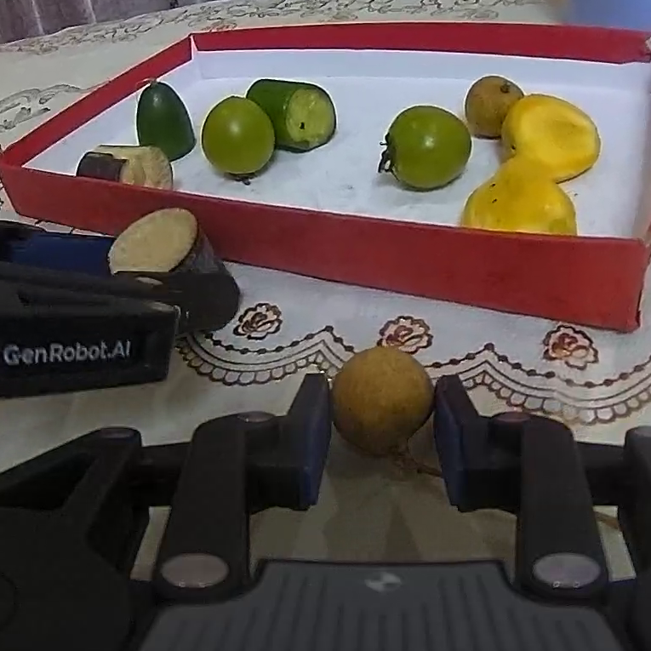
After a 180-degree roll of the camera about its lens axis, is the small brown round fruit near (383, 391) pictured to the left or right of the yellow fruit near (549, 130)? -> Right.
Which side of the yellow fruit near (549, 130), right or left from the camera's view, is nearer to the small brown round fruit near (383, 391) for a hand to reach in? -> Left.
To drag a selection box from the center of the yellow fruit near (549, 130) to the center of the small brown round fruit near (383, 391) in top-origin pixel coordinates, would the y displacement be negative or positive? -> Positive.
